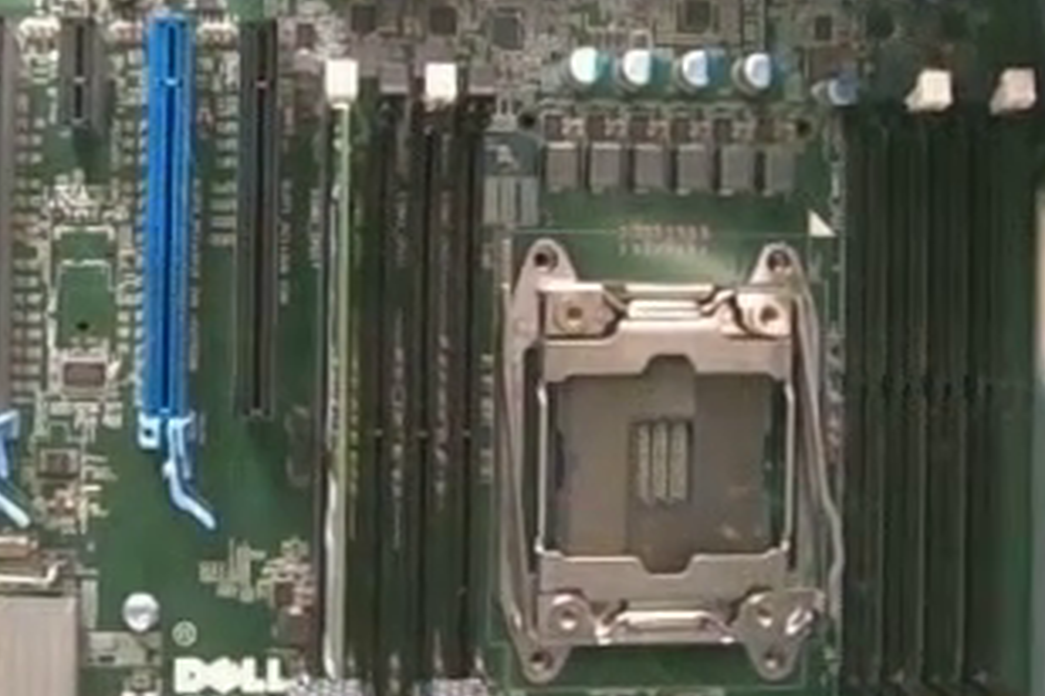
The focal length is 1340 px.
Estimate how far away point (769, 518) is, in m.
0.315
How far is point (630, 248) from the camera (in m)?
0.317
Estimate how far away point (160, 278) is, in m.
0.302
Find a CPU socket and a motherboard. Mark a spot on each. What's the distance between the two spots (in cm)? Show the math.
CPU socket: pixel (657, 430), depth ~ 31.4 cm
Motherboard: pixel (245, 278), depth ~ 30.8 cm
Offset in the image plane ~ 10.3 cm
Depth offset = 31.4 - 30.8 = 0.6 cm
Straight-line distance = sqrt(offset in the image plane**2 + depth offset**2) = sqrt(10.3**2 + 0.6**2) = 10.3 cm
